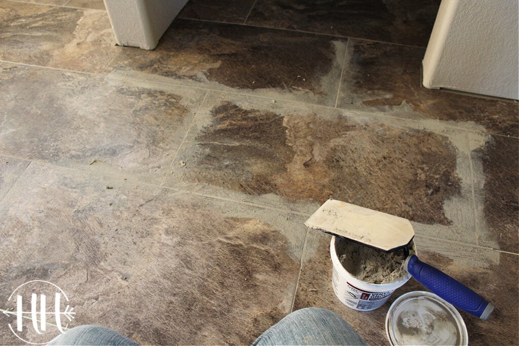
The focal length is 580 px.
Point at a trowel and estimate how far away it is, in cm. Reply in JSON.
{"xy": [393, 241], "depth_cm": 80.4}
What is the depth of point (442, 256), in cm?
96.2
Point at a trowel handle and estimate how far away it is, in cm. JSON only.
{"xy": [449, 287], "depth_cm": 78.2}
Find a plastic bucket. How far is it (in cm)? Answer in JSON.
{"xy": [359, 287], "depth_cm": 82.7}
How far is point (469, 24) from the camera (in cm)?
111.2
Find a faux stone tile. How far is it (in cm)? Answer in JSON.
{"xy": [320, 157], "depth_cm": 111.1}
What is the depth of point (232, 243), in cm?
97.8
